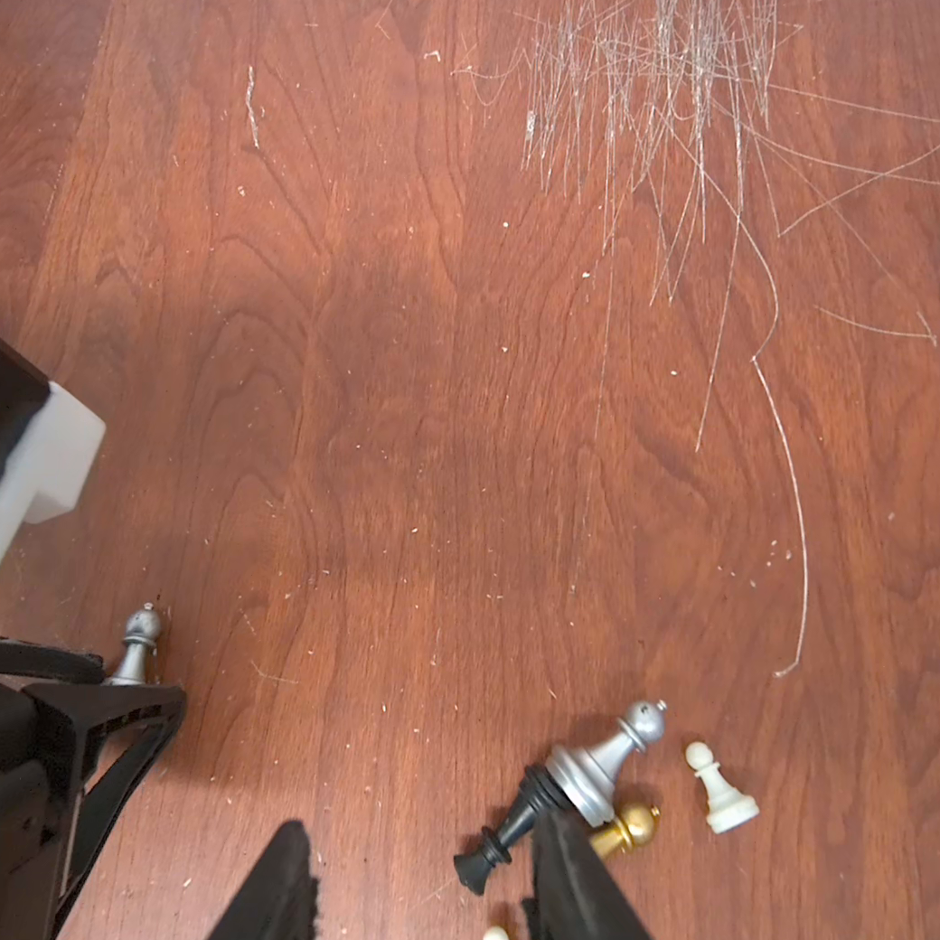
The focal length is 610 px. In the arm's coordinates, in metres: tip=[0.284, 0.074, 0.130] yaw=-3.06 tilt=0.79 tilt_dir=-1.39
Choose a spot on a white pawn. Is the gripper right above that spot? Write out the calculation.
White pawn: pixel (734, 807)
Where the gripper would land: (469, 787)
Gap right in the image ≈ 0.082 m
Gap up in the image ≈ -0.003 m
Image right, in the arm's axes = (cos(yaw), sin(yaw)) = (cos(-3.06), sin(-3.06)) = (-0.997, -0.082)
Image up, in the arm's axes = (-sin(yaw), cos(yaw)) = (0.082, -0.997)
Move = gap right × image right + gap up × image up = 0.082 × (-0.997, -0.082) + (-0.003) × (0.082, -0.997) = (-0.082, -0.004) m
Target = tip + move = (0.284, 0.074) + (-0.082, -0.004) = (0.202, 0.070) m
Distance to move = √((-0.082)² + (-0.004)²) = 0.082 m
Lined up (within 0.02 m)? 0.082 ≥ 0.02, so no
